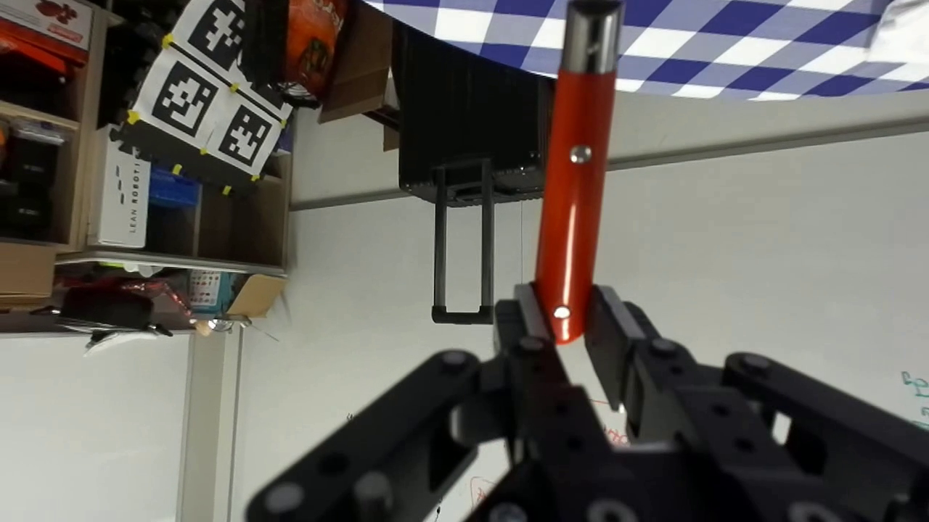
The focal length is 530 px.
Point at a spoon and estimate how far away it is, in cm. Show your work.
Pixel: (578, 167)
Opposite edges: (547, 167), (604, 174)
Size in pixels = sqrt((604 - 547)^2 + (174 - 167)^2) = 57 px
Physical size ≈ 1.6 cm
Distance = focal length * physical size / size in pixels = 530 * 1.6 / 57 = 14.9 cm
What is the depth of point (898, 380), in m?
1.02
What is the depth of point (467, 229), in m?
1.55
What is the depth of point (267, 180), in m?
2.00
